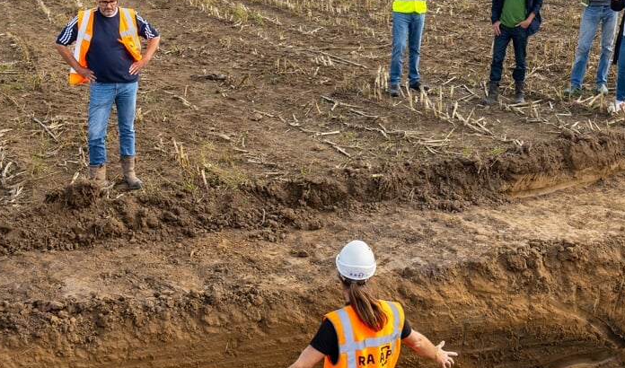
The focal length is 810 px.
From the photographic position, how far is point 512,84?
403 inches

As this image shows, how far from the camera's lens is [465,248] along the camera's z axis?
6.83m

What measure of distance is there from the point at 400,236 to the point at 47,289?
279cm

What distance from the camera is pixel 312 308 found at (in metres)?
6.35

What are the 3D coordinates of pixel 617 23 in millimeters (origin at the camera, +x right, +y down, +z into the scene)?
(3766, -1974, 9497)

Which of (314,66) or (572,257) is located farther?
(314,66)

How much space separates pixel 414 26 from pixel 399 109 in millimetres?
995

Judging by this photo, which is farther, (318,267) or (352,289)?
(318,267)

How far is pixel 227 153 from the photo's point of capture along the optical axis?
8478 millimetres

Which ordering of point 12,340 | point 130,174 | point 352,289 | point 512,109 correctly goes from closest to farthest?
point 352,289 < point 12,340 < point 130,174 < point 512,109

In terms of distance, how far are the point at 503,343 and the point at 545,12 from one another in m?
9.19

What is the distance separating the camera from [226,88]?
10596 mm

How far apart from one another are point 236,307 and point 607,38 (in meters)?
5.77

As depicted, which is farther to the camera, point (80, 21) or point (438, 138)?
point (438, 138)

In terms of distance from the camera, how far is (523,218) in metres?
7.34

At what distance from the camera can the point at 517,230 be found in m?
7.10

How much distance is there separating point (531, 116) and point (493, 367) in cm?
341

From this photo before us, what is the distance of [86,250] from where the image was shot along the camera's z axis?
7.01 m

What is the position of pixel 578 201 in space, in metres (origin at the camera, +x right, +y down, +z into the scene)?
(2.60, 0.18, 7.68)

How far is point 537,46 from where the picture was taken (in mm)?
11940

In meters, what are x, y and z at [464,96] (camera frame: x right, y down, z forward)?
(1.88, -1.08, 9.83)

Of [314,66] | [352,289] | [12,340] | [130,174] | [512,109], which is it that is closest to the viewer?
[352,289]

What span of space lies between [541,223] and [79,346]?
3913 millimetres
